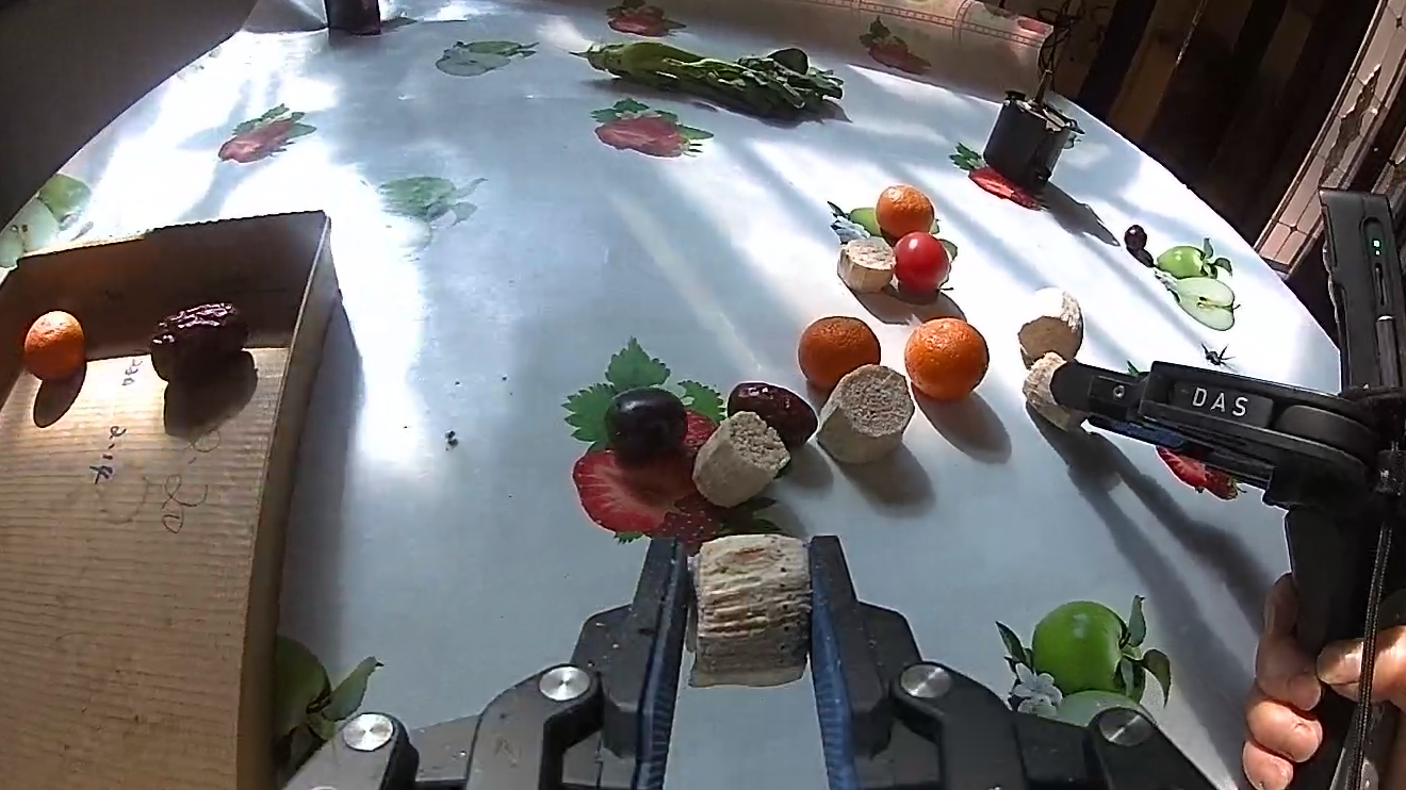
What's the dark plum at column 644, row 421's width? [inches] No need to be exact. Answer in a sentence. A grasp on the dark plum at column 644, row 421 requires a jaw opening of about 1 inch.
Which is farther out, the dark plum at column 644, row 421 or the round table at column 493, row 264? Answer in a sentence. Comparing the round table at column 493, row 264 and the dark plum at column 644, row 421, the more distant object is the round table.
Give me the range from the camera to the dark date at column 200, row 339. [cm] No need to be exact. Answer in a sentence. The dark date at column 200, row 339 appears at a camera distance of 18 centimetres.
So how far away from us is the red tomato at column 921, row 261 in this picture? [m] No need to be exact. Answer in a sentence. The depth of the red tomato at column 921, row 261 is 0.31 metres.
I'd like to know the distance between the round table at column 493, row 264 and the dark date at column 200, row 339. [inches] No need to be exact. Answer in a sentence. A string stretched from the round table at column 493, row 264 to the dark date at column 200, row 339 would measure 5 inches.
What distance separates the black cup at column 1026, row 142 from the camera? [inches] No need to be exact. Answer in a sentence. The black cup at column 1026, row 142 has a depth from the camera of 17 inches.
